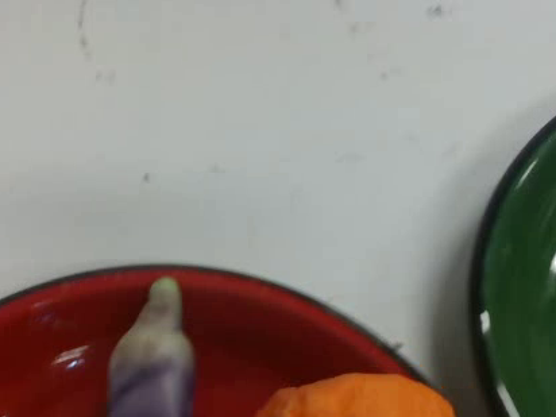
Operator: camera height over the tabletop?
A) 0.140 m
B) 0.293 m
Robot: B
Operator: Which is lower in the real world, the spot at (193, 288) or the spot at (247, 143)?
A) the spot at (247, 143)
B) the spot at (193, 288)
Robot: A
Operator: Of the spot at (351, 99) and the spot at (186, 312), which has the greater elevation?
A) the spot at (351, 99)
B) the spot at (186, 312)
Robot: B
